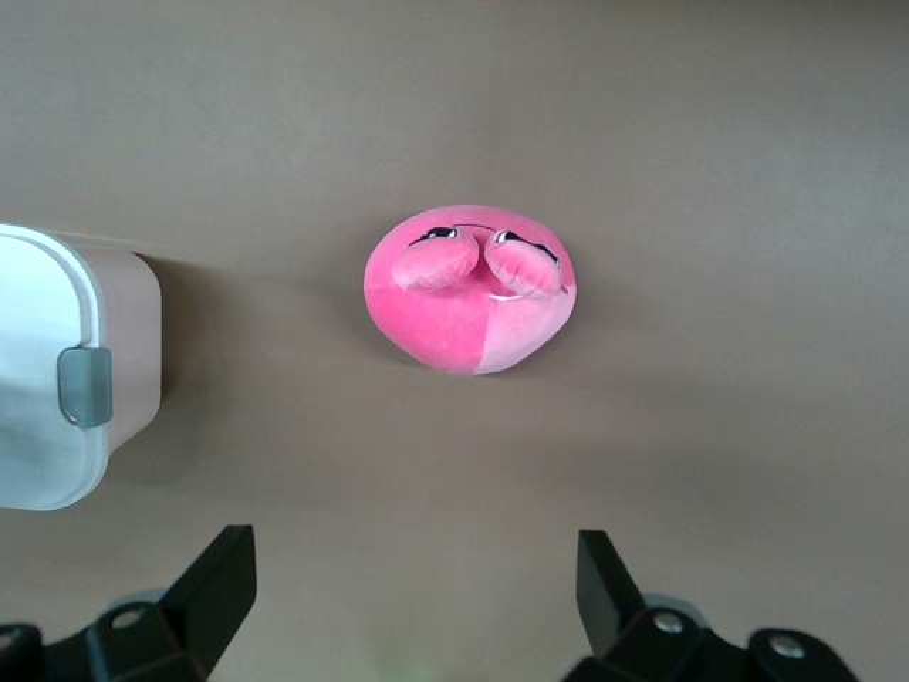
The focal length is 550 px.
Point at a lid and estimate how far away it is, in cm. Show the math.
Pixel: (54, 358)
Opposite edges: (56, 239), (56, 507)
Span in pixels = 507 - 239 = 268 px
Real span ≈ 22.1 cm
Depth = focal length · real span / span in pixels = 550 · 22.1 / 268 = 45.4 cm
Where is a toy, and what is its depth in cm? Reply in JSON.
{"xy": [469, 284], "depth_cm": 41.0}
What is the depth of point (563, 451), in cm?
58.8
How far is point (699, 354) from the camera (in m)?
0.563
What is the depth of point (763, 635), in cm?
10.9
